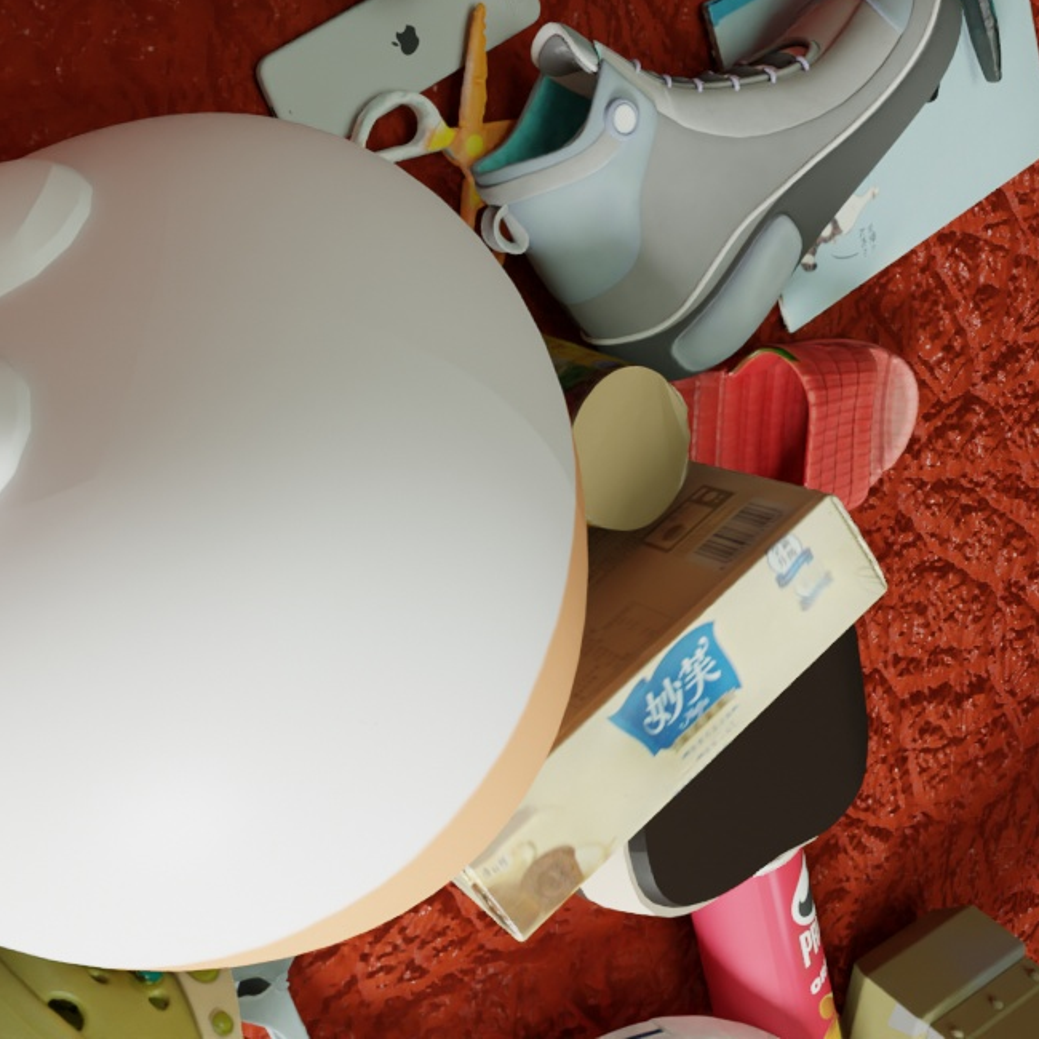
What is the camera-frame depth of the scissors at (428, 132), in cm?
64.7
